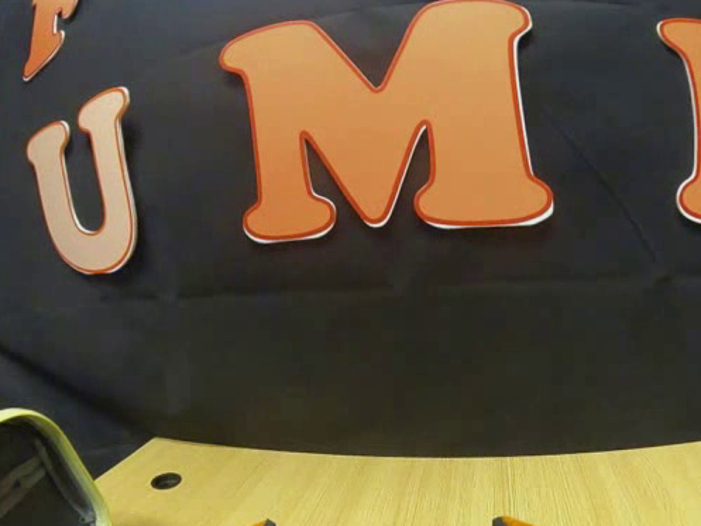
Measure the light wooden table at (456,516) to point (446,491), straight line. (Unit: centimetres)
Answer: 5.7
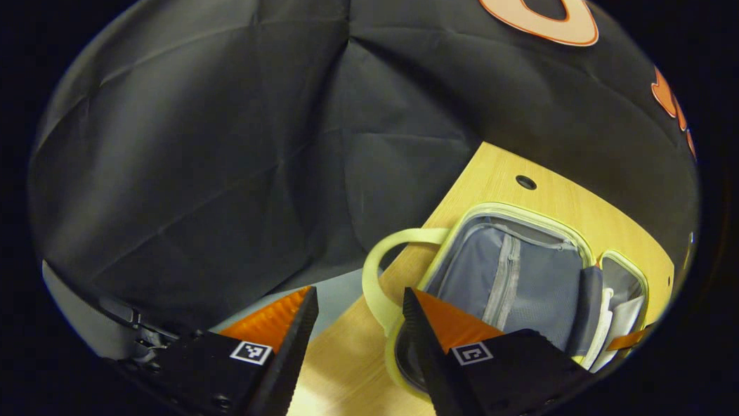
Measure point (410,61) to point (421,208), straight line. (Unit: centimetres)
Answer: 54.9
